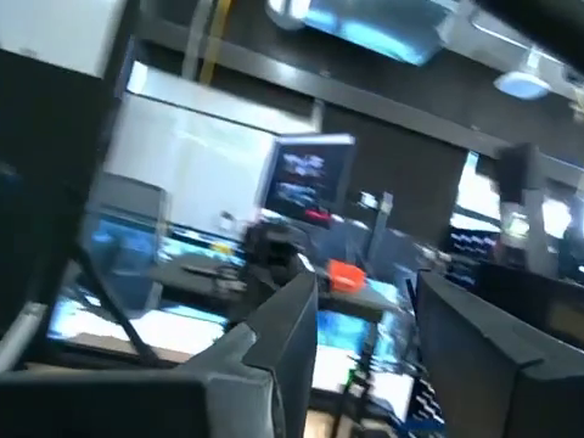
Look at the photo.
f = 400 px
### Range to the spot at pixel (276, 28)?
Maybe 304.6 centimetres.

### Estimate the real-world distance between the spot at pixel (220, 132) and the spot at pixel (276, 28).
Around 91.8 centimetres, point to point.

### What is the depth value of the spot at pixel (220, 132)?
Estimated at 298.7 centimetres.

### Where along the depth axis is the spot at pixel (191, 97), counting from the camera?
About 297.0 centimetres from the camera.

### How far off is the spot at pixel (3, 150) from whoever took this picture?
Estimated at 214.0 centimetres.

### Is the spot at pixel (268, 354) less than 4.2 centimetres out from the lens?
no

